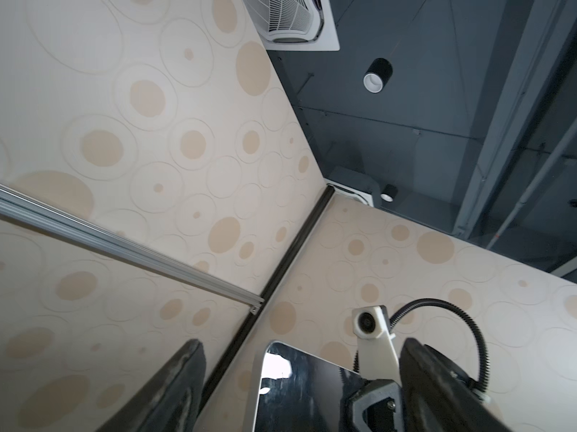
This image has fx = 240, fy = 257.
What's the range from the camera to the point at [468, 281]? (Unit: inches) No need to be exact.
Around 27 in.
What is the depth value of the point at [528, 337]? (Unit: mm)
I'd estimate 582 mm.
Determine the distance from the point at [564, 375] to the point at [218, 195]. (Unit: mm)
I'd say 915 mm.
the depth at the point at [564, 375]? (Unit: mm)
The camera is 530 mm from the point at [564, 375].
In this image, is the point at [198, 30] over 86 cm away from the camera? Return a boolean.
false
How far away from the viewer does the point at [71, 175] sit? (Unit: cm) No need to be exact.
Its depth is about 41 cm.
